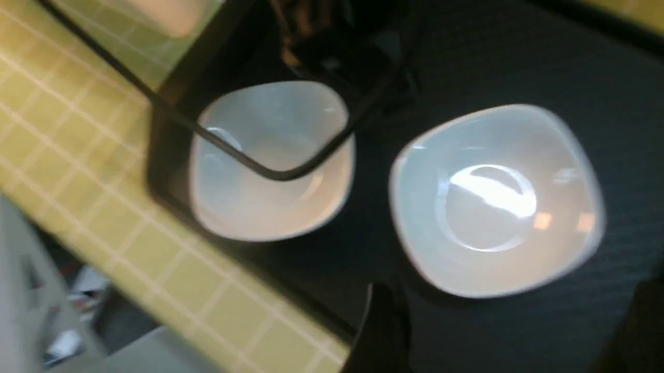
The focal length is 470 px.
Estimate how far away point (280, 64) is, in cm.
42.1
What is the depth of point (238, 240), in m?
0.385
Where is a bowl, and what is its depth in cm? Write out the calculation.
Location: (496, 205)
Opposite edges: (464, 116), (526, 289)
Apparent span = sqrt((526 - 464)**2 + (289 - 116)**2) = 184 px
Real span ~ 12.5 cm
Distance = focal length * real span / apparent span = 470 * 12.5 / 184 = 31.9 cm
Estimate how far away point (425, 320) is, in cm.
33.8
